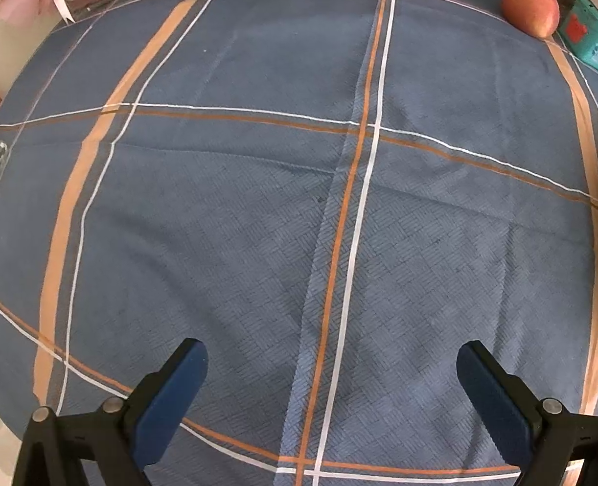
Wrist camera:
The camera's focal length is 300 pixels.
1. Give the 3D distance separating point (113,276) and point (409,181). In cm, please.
approximately 19.9 cm
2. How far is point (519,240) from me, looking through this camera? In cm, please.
approximately 15.5 cm
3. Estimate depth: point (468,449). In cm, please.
approximately 12.5 cm
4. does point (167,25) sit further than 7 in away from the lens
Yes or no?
yes
